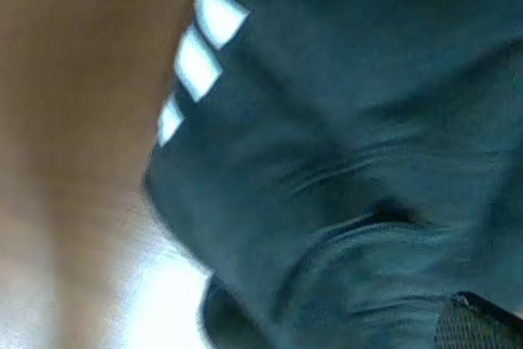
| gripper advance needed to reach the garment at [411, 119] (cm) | 9.5 |
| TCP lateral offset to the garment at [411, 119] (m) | 0.074 right |
